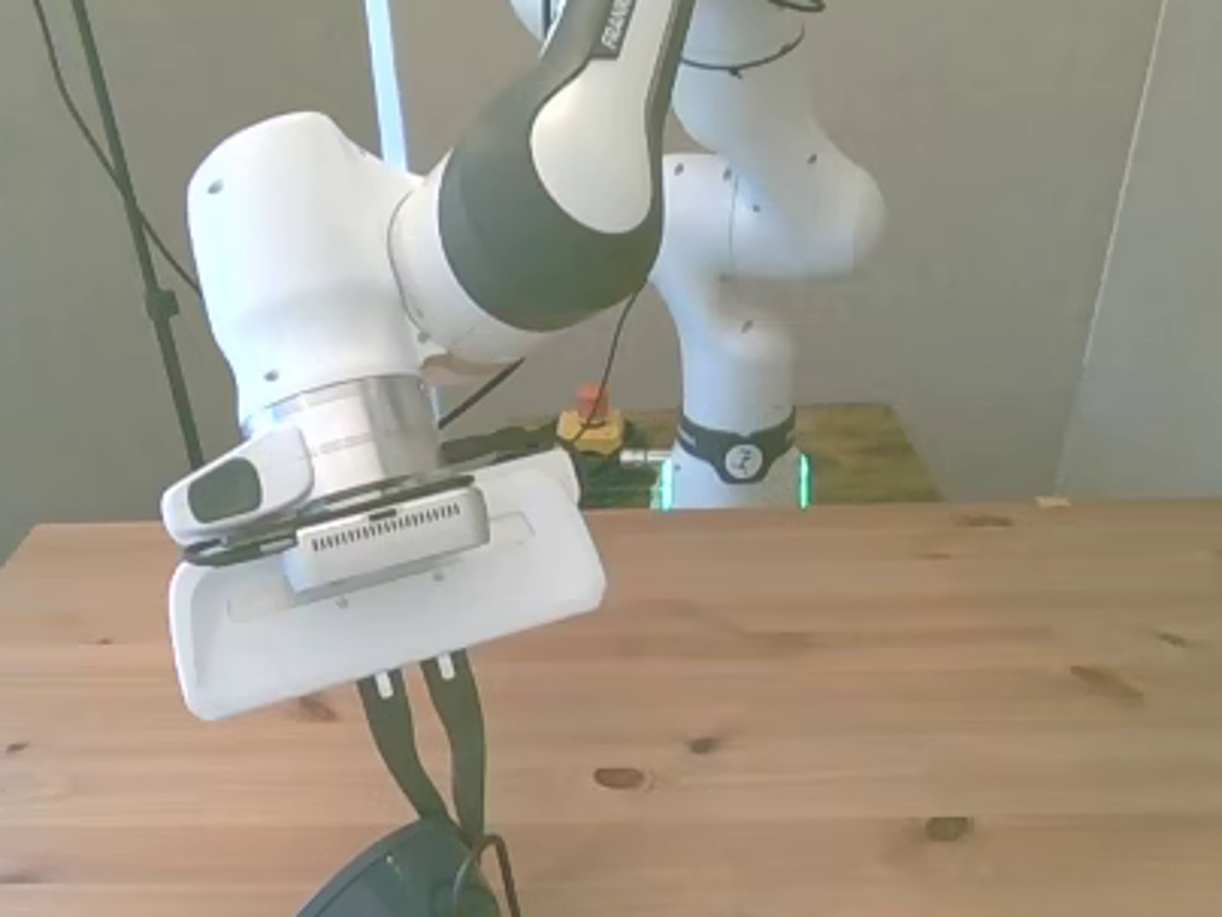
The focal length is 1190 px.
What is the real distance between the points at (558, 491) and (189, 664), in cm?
18.4
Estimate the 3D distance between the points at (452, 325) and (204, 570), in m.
0.16
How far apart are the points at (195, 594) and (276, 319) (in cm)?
12.5
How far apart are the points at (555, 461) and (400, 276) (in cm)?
11.2
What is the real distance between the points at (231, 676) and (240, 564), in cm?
4.9
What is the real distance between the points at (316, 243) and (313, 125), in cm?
6.0
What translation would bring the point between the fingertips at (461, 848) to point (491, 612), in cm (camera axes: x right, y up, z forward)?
1.5, 11.1, -0.8
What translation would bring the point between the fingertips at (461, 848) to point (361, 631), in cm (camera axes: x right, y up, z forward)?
-4.3, 10.3, -2.2
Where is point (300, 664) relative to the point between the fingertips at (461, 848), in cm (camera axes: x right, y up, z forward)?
-6.9, 8.8, -2.9
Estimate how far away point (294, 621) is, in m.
0.53
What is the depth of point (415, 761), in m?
0.54
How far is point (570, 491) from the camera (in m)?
0.56
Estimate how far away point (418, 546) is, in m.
0.55
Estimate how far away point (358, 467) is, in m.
0.51
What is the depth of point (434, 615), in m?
0.54
